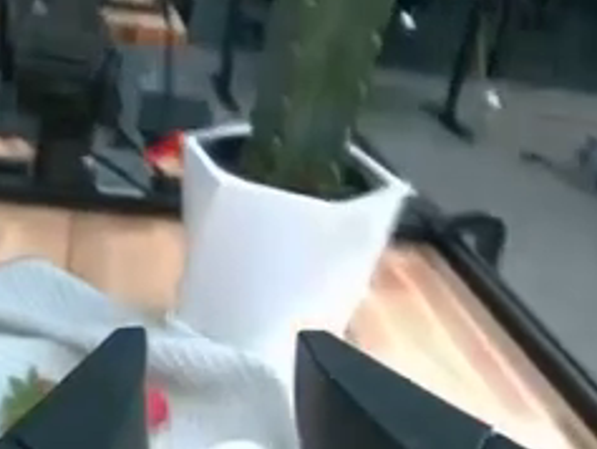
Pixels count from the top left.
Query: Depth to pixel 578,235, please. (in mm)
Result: 3557 millimeters or so.
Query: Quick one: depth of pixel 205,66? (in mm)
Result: About 4534 millimeters.
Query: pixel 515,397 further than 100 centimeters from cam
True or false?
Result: False.
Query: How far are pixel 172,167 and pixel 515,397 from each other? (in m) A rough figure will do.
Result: About 0.39 meters apart.
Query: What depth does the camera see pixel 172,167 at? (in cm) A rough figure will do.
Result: Estimated at 81 centimeters.
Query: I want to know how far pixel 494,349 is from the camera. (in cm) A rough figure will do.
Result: About 65 centimeters.
